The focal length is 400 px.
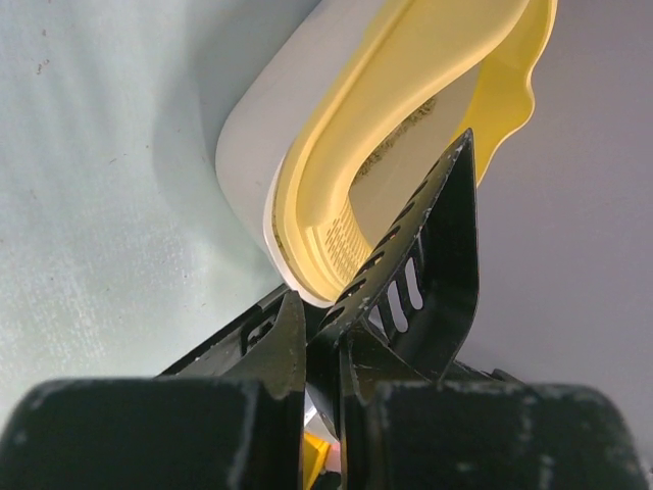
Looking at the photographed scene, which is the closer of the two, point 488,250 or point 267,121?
point 267,121

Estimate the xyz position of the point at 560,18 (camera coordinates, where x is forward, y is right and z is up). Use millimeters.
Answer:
(495, 289, 288)

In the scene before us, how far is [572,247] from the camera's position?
0.613m

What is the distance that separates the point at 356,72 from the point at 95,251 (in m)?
0.201

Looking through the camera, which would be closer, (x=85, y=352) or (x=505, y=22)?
(x=505, y=22)

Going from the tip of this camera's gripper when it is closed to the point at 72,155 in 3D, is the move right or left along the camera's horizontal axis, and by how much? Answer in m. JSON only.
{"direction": "left", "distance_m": 0.138}

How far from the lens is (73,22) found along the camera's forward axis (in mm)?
185

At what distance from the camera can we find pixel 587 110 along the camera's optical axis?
20.54 inches

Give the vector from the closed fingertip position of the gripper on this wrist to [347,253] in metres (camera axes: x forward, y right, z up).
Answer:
(0.211, 0.017, 0.013)

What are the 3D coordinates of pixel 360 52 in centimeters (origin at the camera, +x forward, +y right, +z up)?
(24.5, 1.9, 12.1)

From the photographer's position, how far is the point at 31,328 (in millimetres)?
244

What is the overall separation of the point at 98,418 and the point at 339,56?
0.846 feet

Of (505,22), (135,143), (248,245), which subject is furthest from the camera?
(248,245)

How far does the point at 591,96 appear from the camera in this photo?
1.683ft

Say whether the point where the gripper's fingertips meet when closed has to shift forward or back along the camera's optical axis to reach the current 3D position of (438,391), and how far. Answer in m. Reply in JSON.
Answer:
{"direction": "back", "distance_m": 0.116}

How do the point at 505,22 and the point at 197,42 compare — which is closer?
the point at 197,42

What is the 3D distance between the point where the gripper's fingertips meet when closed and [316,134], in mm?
124

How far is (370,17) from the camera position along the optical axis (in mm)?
254

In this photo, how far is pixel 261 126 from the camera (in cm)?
25.5

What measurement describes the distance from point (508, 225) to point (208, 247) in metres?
0.503

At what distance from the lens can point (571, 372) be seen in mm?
716

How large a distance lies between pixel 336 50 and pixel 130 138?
0.139 m

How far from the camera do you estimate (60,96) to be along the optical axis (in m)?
0.196

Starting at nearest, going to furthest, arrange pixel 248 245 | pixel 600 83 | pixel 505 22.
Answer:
pixel 505 22 → pixel 248 245 → pixel 600 83

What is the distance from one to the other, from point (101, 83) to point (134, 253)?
0.119m

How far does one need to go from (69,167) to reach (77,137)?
1.8 centimetres

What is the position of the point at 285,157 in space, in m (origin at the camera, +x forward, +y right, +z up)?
(0.238, -0.027, 0.054)
